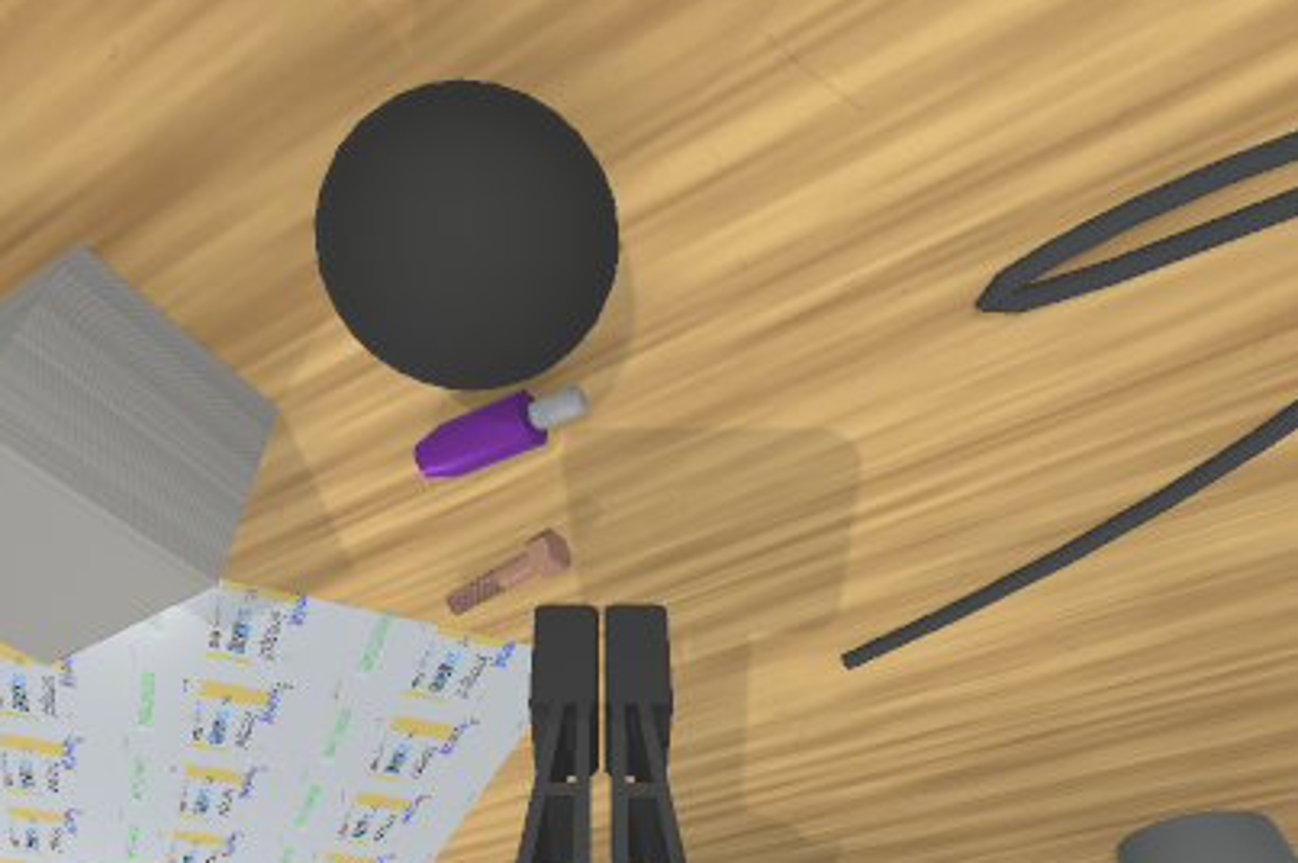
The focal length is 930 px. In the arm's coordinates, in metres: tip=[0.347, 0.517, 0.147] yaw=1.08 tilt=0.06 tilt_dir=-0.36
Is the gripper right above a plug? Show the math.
Plug: pixel (494, 433)
Where the gripper would land: (598, 378)
Offset right in the picture ≈ -0.020 m
Offset up in the picture ≈ -0.004 m
Picture right, in the arm's axes = (cos(yaw), sin(yaw)) = (cos(1.08), sin(1.08)) = (0.471, 0.882)
Picture up, in the arm's axes = (-sin(yaw), cos(yaw)) = (-0.882, 0.471)
Move = offset right * picture right + offset up * picture up = -0.020 * (0.471, 0.882) + (-0.004) * (-0.882, 0.471) = (-0.006, -0.020) m
New position = tip + move = (0.347, 0.517) + (-0.006, -0.020) = (0.341, 0.497) m
Length of the move = sqrt((-0.006)^2 + (-0.020)^2) = 0.021 m
Lined up (within 0.02 m)? 0.021 >= 0.02, so no
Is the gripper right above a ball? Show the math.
Ball: pixel (465, 236)
Where the gripper would land: (598, 378)
Offset right in the picture ≈ -0.016 m
Offset up in the picture ≈ 0.056 m
Picture right, in the arm's axes = (cos(yaw), sin(yaw)) = (cos(1.08), sin(1.08)) = (0.471, 0.882)
Picture up, in the arm's axes = (-sin(yaw), cos(yaw)) = (-0.882, 0.471)
Move = offset right * picture right + offset up * picture up = -0.016 * (0.471, 0.882) + 0.056 * (-0.882, 0.471) = (-0.057, 0.012) m
New position = tip + move = (0.347, 0.517) + (-0.057, 0.012) = (0.290, 0.529) m
Length of the move = sqrt((-0.057)^2 + 0.012^2) = 0.058 m
Lined up (within 0.02 m)? 0.058 >= 0.02, so no
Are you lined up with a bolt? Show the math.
Bolt: pixel (536, 555)
Where the gripper would land: (598, 378)
Offset right in the picture ≈ -0.014 m
Offset up in the picture ≈ -0.045 m
Picture right, in the arm's axes = (cos(yaw), sin(yaw)) = (cos(1.08), sin(1.08)) = (0.471, 0.882)
Picture up, in the arm's axes = (-sin(yaw), cos(yaw)) = (-0.882, 0.471)
Move = offset right * picture right + offset up * picture up = -0.014 * (0.471, 0.882) + (-0.045) * (-0.882, 0.471) = (0.033, -0.034) m
New position = tip + move = (0.347, 0.517) + (0.033, -0.034) = (0.380, 0.483) m
Length of the move = sqrt(0.033^2 + (-0.034)^2) = 0.047 m
Lined up (within 0.02 m)? 0.047 >= 0.02, so no
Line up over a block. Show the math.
Block: pixel (53, 468)
Where the gripper would land: (598, 378)
Offset right in the picture ≈ -0.081 m
Offset up in the picture ≈ 0.020 m (measured in the arm's xy plane; from this camera angle, the point appears below the landing spot)
Picture right, in the arm's axes = (cos(yaw), sin(yaw)) = (cos(1.08), sin(1.08)) = (0.471, 0.882)
Picture up, in the arm's axes = (-sin(yaw), cos(yaw)) = (-0.882, 0.471)
Move = offset right * picture right + offset up * picture up = -0.081 * (0.471, 0.882) + 0.020 * (-0.882, 0.471) = (-0.056, -0.062) m
New position = tip + move = (0.347, 0.517) + (-0.056, -0.062) = (0.291, 0.455) m
Length of the move = sqrt((-0.056)^2 + (-0.062)^2) = 0.084 m
Lined up to begin with (within 0.02 m)? 0.084 >= 0.02, so no
